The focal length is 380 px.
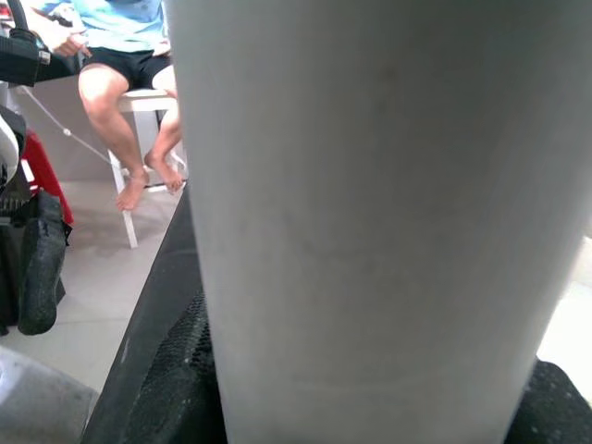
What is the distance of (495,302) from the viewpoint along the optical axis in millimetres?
51

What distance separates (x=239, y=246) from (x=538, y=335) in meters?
0.050

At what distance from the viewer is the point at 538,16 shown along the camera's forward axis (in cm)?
3.8

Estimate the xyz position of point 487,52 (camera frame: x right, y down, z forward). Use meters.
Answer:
(0.020, -0.017, 0.038)

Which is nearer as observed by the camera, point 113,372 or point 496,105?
point 496,105

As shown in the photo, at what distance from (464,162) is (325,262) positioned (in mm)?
21

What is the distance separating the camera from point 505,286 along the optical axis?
0.166 ft

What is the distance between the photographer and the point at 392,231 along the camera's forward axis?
4.6cm

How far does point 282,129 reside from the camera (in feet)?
0.145

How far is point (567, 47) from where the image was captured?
4.0 cm

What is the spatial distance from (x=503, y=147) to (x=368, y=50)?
0.019 meters

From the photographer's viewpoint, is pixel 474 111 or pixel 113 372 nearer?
pixel 474 111

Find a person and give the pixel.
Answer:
(121,47)

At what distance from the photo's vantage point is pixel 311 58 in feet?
0.133

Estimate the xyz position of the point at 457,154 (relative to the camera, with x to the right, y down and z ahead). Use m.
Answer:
(0.019, -0.007, 0.042)

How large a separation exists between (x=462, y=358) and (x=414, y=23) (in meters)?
0.046

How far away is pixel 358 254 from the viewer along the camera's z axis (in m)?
0.047
